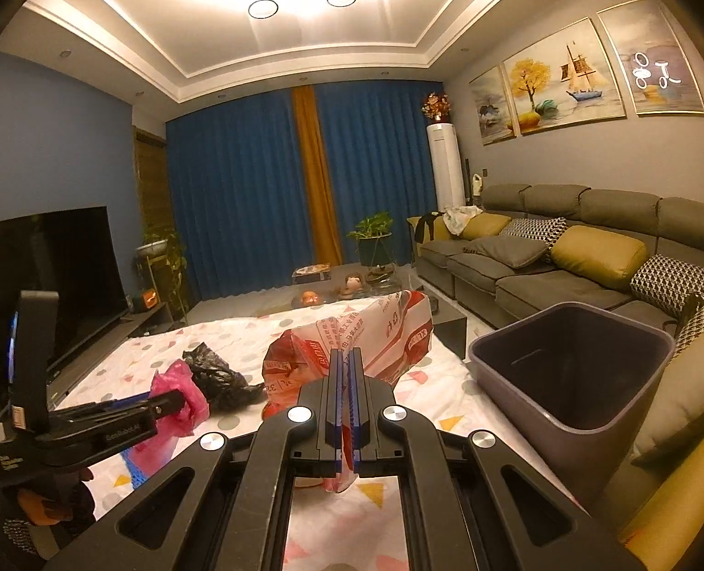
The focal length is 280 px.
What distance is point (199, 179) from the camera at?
2.90 m

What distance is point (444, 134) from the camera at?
2.88 m

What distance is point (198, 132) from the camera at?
2.75 m

